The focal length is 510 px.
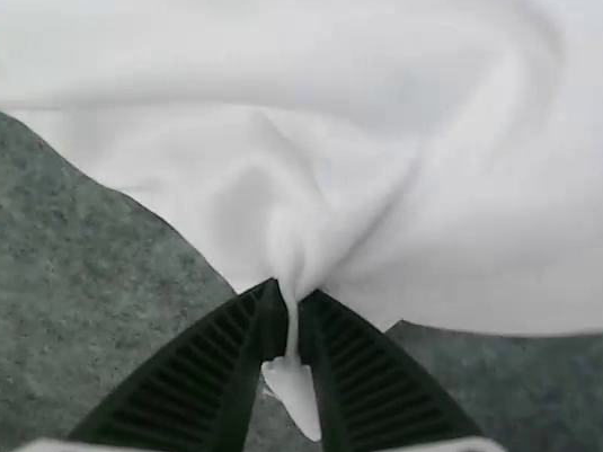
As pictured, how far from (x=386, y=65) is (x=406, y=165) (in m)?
0.022

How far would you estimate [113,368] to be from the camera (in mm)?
174

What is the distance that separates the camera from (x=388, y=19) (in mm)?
97

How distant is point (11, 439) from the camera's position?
0.206 m

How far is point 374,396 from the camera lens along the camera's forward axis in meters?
0.091

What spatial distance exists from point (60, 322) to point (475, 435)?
13.6cm

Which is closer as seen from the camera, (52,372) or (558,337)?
(558,337)

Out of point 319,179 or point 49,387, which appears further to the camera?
point 49,387

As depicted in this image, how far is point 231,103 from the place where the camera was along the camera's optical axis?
11.3 cm

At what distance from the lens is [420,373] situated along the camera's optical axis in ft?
0.312

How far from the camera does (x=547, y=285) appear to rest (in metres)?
0.120

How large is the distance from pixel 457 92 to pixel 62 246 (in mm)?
115

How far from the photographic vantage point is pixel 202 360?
99 mm

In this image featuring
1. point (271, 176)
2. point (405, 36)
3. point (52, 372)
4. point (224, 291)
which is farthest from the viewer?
point (52, 372)

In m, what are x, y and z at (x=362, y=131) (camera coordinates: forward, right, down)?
(0.109, 0.013, -0.021)

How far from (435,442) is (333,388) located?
21mm

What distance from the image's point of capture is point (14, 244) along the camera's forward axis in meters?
0.152

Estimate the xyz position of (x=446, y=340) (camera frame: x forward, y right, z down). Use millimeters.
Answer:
(139, 40, 32)

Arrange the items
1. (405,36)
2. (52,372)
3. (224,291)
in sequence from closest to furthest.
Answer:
(405,36) < (224,291) < (52,372)

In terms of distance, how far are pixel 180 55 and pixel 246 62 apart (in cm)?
1.4

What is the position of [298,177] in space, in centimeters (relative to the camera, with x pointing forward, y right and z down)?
(11.8, -0.1, -1.1)
